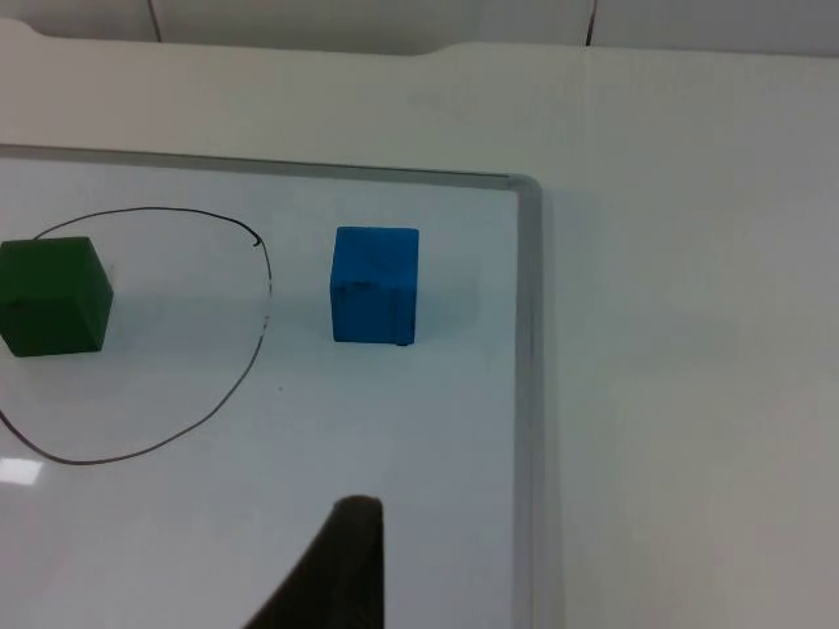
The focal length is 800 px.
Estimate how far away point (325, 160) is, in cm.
60.4
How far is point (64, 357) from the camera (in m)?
0.478
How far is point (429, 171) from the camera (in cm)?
59.3
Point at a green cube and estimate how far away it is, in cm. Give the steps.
Position in the image: (57, 295)
Endpoints: (56, 239), (56, 354)
Size in pixels = 354 - 239 = 115 px
True size ≈ 6.7 cm
Depth = focal length · true size / size in pixels = 800 · 6.7 / 115 = 46.6 cm
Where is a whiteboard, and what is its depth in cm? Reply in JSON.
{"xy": [178, 536], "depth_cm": 40.3}
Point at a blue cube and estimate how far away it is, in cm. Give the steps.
Position in the image: (374, 262)
Endpoints: (371, 342), (376, 228)
Size in pixels = √((376 - 371)² + (342 - 228)²) = 114 px
True size ≈ 6.8 cm
Depth = focal length · true size / size in pixels = 800 · 6.8 / 114 = 47.7 cm
